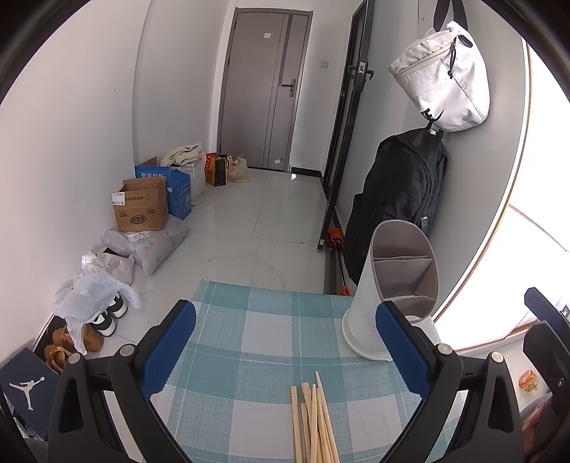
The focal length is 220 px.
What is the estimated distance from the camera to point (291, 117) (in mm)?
2107

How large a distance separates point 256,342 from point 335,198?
921mm

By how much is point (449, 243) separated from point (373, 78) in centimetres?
103.2

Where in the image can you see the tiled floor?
(257, 221)

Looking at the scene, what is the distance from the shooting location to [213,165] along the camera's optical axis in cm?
172.7

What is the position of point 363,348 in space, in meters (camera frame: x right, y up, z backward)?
(0.112, -0.150, -0.273)

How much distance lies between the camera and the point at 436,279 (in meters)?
0.247

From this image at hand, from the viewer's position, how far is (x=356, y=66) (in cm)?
68.3

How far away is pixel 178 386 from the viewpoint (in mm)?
204

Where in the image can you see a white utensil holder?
(388, 296)

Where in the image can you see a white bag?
(442,75)

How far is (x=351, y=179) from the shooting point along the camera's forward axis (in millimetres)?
1290

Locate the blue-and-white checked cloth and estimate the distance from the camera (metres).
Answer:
(249, 342), 0.286 metres

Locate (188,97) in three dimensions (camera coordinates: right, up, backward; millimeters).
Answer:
(-811, 1236, -1426)

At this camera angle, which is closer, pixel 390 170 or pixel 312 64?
pixel 390 170

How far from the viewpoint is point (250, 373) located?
0.246 metres

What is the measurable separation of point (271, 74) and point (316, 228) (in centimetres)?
177.4

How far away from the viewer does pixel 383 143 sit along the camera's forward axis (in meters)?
0.524

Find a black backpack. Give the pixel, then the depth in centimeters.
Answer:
(399, 199), 44.0 centimeters

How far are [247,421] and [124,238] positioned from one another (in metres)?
1.019

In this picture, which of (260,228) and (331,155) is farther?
(331,155)

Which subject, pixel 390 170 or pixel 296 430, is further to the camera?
pixel 390 170
